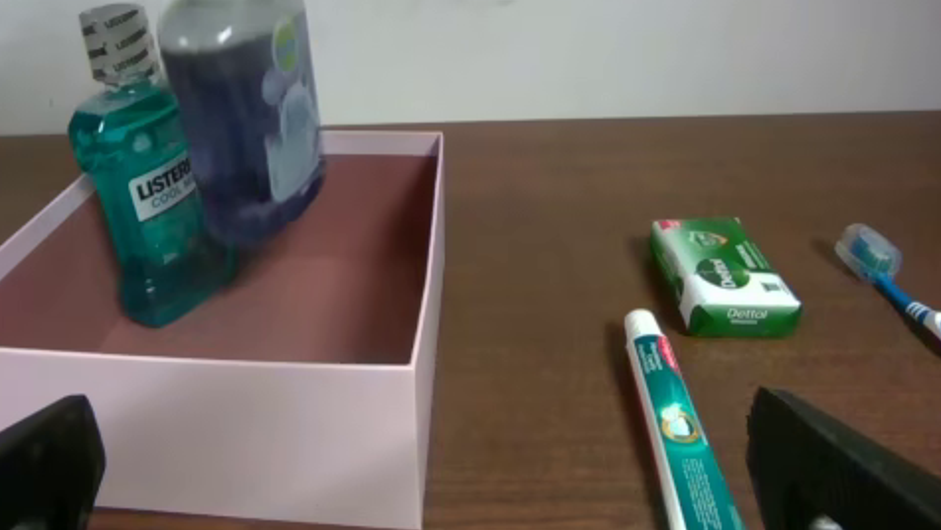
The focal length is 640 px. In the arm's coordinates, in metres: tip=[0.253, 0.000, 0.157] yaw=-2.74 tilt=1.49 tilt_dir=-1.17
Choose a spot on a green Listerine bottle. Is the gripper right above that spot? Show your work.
Green Listerine bottle: pixel (147, 208)
Going straight down, the gripper lands: below the picture
Error right in the picture ≈ -0.140 m
Error up in the picture ≈ 0.222 m
Picture right, in the arm's axes = (cos(yaw), sin(yaw)) = (cos(-2.74), sin(-2.74)) = (-0.920, -0.391)
Picture up, in the arm's axes = (-sin(yaw), cos(yaw)) = (0.391, -0.920)
Move = error right * picture right + error up * picture up = -0.140 * (-0.920, -0.391) + 0.222 * (0.391, -0.920) = (0.216, -0.149) m
New position = tip + move = (0.253, 0.000) + (0.216, -0.149) = (0.469, -0.149) m
Length of the move = sqrt(0.216^2 + (-0.149)^2) = 0.262 m
Lined up (within 0.02 m)? 0.262 >= 0.02, so no
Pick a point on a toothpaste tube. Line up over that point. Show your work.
Toothpaste tube: pixel (673, 424)
Going straight down, the gripper lands: below the picture
Error right in the picture ≈ 0.112 m
Error up in the picture ≈ 0.131 m
Picture right, in the arm's axes = (cos(yaw), sin(yaw)) = (cos(-2.74), sin(-2.74)) = (-0.920, -0.391)
Picture up, in the arm's axes = (-sin(yaw), cos(yaw)) = (0.391, -0.920)
Move = error right * picture right + error up * picture up = 0.112 * (-0.920, -0.391) + 0.131 * (0.391, -0.920) = (-0.052, -0.164) m
New position = tip + move = (0.253, 0.000) + (-0.052, -0.164) = (0.201, -0.164) m
Length of the move = sqrt((-0.052)^2 + (-0.164)^2) = 0.172 m
Lined up to begin with (within 0.02 m)? 0.172 >= 0.02, so no
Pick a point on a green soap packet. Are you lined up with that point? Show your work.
Green soap packet: pixel (726, 277)
Going straight down, the gripper lands: below the picture
Error right in the picture ≈ 0.172 m
Error up in the picture ≈ 0.223 m
Picture right, in the arm's axes = (cos(yaw), sin(yaw)) = (cos(-2.74), sin(-2.74)) = (-0.920, -0.391)
Picture up, in the arm's axes = (-sin(yaw), cos(yaw)) = (0.391, -0.920)
Move = error right * picture right + error up * picture up = 0.172 * (-0.920, -0.391) + 0.223 * (0.391, -0.920) = (-0.071, -0.272) m
New position = tip + move = (0.253, 0.000) + (-0.071, -0.272) = (0.182, -0.272) m
Length of the move = sqrt((-0.071)^2 + (-0.272)^2) = 0.281 m
Lined up (within 0.02 m)? 0.281 >= 0.02, so no
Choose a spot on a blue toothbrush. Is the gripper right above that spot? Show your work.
Blue toothbrush: pixel (940, 327)
Going straight down, the gripper lands: below the picture
Error right in the picture ≈ 0.278 m
Error up in the picture ≈ 0.197 m
Picture right, in the arm's axes = (cos(yaw), sin(yaw)) = (cos(-2.74), sin(-2.74)) = (-0.920, -0.391)
Picture up, in the arm's axes = (-sin(yaw), cos(yaw)) = (0.391, -0.920)
Move = error right * picture right + error up * picture up = 0.278 * (-0.920, -0.391) + 0.197 * (0.391, -0.920) = (-0.179, -0.290) m
New position = tip + move = (0.253, 0.000) + (-0.179, -0.290) = (0.074, -0.290) m
Length of the move = sqrt((-0.179)^2 + (-0.290)^2) = 0.341 m
Lined up (within 0.02 m)? 0.341 >= 0.02, so no
